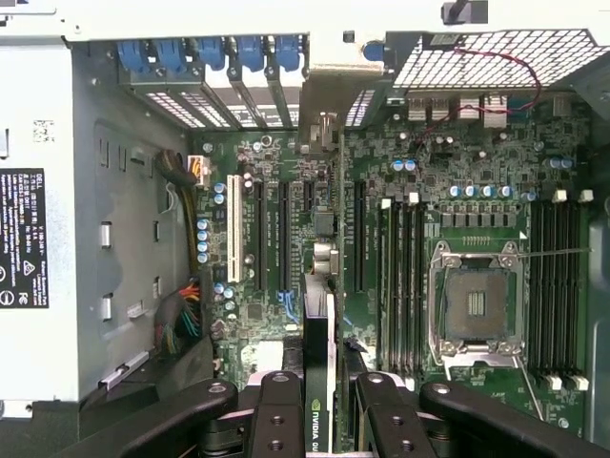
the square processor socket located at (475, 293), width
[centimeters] Just about 5.1 cm.
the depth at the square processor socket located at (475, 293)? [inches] About 12.0 in.
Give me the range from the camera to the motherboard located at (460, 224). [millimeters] That's 305 mm.
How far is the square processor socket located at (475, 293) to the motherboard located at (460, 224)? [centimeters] Roughly 5.8 cm in a straight line.
